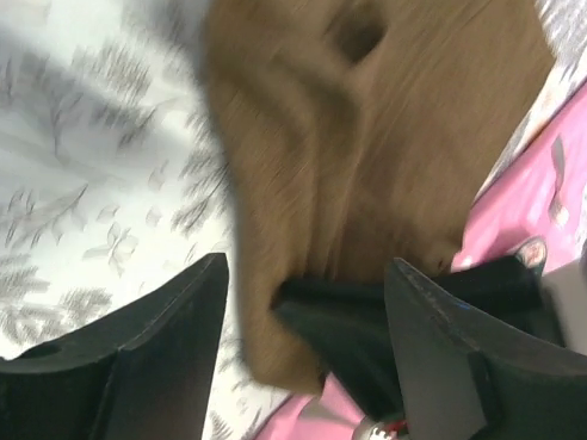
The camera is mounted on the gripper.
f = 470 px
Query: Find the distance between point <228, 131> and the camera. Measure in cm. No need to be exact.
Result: 18 centimetres
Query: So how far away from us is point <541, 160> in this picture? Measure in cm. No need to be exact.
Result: 42 centimetres
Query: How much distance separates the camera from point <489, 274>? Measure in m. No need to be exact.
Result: 0.22 metres
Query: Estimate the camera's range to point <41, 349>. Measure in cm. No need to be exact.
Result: 8 centimetres
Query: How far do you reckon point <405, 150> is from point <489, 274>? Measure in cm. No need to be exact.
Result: 9 centimetres
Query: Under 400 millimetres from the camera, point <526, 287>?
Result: yes
